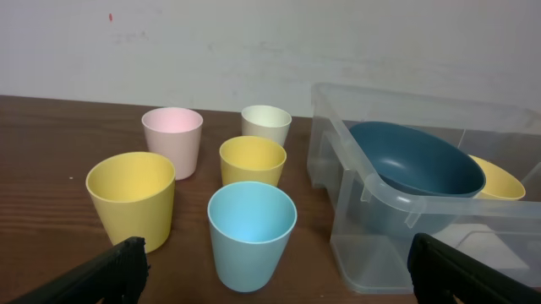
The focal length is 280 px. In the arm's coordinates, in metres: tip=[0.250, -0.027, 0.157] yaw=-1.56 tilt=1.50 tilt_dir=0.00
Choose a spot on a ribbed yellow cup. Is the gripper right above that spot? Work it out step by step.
Ribbed yellow cup: at (130, 181)
Spot straight below the gripper: below the picture
Offset right in the picture ≈ -0.134 m
Offset up in the picture ≈ 0.172 m
Picture right, in the arm's axes = (cos(yaw), sin(yaw)) = (cos(-1.56), sin(-1.56)) = (0.011, -1.000)
Picture up, in the arm's axes = (-sin(yaw), cos(yaw)) = (1.000, 0.011)
Move = offset right × picture right + offset up × picture up = -0.134 × (0.011, -1.000) + 0.172 × (1.000, 0.011) = (0.171, 0.136) m
Target = tip + move = (0.250, -0.027) + (0.171, 0.136) = (0.421, 0.109) m
Distance to move = √(0.171² + 0.136²) = 0.218 m
Lined up (within 0.02 m)? 0.218 ≥ 0.02, so no
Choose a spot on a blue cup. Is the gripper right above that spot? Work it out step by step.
Blue cup: at (252, 210)
Spot straight below the gripper: below the picture
Offset right in the picture ≈ -0.001 m
Offset up in the picture ≈ 0.144 m
Picture right, in the arm's axes = (cos(yaw), sin(yaw)) = (cos(-1.56), sin(-1.56)) = (0.011, -1.000)
Picture up, in the arm's axes = (-sin(yaw), cos(yaw)) = (1.000, 0.011)
Move = offset right × picture right + offset up × picture up = -0.001 × (0.011, -1.000) + 0.144 × (1.000, 0.011) = (0.144, 0.003) m
Target = tip + move = (0.250, -0.027) + (0.144, 0.003) = (0.394, -0.024) m
Distance to move = √(0.144² + 0.003²) = 0.144 m
Lined up (within 0.02 m)? 0.144 ≥ 0.02, so no
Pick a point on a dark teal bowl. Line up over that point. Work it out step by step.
Dark teal bowl: at (419, 164)
Spot straight below the gripper: below the picture
Offset right in the picture ≈ 0.237 m
Offset up in the picture ≈ 0.272 m
Picture right, in the arm's axes = (cos(yaw), sin(yaw)) = (cos(-1.56), sin(-1.56)) = (0.011, -1.000)
Picture up, in the arm's axes = (-sin(yaw), cos(yaw)) = (1.000, 0.011)
Move = offset right × picture right + offset up × picture up = 0.237 × (0.011, -1.000) + 0.272 × (1.000, 0.011) = (0.275, -0.234) m
Target = tip + move = (0.250, -0.027) + (0.275, -0.234) = (0.525, -0.261) m
Distance to move = √(0.275² + (-0.234)²) = 0.361 m
Lined up already (within 0.02 m)? 0.361 ≥ 0.02, so no
